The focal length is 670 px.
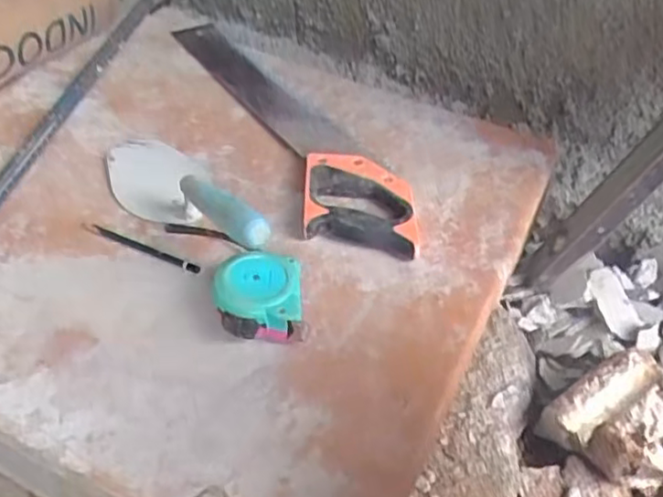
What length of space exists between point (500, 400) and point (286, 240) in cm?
27.0

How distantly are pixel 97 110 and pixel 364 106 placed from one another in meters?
0.326

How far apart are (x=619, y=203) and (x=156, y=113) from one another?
542mm

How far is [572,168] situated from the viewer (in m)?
0.890

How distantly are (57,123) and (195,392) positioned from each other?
0.380 metres

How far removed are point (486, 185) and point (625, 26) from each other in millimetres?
259

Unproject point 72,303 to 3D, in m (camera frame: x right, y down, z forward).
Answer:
(-0.223, 0.048, 0.582)

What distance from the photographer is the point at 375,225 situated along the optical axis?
0.666 metres

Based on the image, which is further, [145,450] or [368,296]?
[368,296]

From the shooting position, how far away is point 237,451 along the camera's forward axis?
49.2 cm

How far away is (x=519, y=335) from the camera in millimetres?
754

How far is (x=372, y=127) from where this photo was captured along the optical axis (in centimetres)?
82.4

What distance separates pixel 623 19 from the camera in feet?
2.561

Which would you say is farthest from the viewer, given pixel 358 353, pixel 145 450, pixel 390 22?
pixel 390 22

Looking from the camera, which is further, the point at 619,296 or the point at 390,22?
the point at 390,22

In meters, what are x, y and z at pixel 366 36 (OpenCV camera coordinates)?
(0.052, -0.318, 1.007)

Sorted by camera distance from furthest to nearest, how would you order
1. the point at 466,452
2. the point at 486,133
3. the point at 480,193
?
the point at 486,133 > the point at 480,193 > the point at 466,452

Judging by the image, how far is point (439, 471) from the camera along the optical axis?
63.4cm

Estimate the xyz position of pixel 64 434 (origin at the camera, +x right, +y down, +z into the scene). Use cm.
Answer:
(-19.4, 13.5, 49.1)

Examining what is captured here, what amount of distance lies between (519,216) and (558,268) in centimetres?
12.9

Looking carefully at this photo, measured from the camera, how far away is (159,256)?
0.625 metres

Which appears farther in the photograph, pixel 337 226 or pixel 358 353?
pixel 337 226

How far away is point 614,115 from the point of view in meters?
0.855
